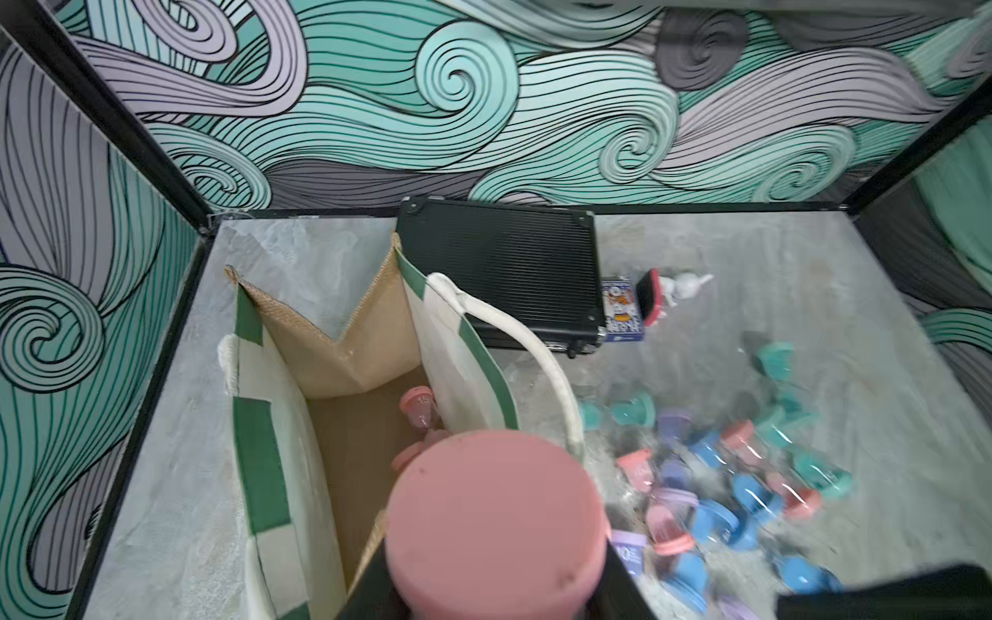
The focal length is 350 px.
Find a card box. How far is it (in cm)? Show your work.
Location: (622, 310)
Edge pixels: (620, 278), (624, 341)
Size in the image = √((624 - 620)² + (341 - 278)²) = 63 px
Actual size ≈ 9.4 cm
Distance = focal length × actual size / size in the image = 350 × 9.4 / 63 = 52.2 cm
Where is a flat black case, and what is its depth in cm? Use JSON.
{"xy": [505, 273], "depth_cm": 47.8}
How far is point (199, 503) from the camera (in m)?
0.391
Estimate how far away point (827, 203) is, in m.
0.687
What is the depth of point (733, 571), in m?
0.397
